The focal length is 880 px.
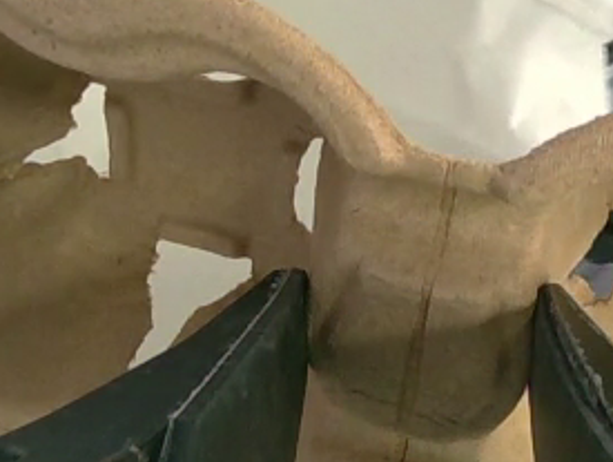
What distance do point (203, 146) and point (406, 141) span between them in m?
0.05

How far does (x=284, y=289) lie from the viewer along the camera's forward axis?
5.36 inches

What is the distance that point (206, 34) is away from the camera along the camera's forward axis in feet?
0.40

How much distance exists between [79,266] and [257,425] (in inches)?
3.15

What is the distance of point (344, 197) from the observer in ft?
0.44

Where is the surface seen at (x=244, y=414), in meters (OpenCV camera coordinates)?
(-0.007, 0.021, 0.105)

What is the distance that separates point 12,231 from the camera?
0.17 meters

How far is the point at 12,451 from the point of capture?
3.16 inches

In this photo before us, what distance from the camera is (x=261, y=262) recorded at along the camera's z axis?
0.541 feet

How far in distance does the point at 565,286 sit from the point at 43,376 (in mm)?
101

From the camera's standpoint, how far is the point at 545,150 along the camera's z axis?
0.12 meters

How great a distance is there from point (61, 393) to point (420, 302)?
7.9cm

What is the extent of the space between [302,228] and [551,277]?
46 mm

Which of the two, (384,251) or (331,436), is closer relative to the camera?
(384,251)

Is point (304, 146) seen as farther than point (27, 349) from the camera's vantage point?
No

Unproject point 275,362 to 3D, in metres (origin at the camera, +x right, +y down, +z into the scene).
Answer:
(-0.004, 0.018, 0.121)

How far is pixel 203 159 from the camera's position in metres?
0.16

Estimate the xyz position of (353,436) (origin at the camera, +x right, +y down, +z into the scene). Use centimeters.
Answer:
(0.9, 3.6, 15.7)

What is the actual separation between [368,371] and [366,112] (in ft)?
0.15

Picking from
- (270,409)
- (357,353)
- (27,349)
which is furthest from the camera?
(27,349)

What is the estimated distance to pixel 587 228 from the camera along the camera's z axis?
137 millimetres

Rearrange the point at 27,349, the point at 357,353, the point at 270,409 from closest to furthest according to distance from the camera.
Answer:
the point at 270,409, the point at 357,353, the point at 27,349

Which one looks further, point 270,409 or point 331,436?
point 331,436
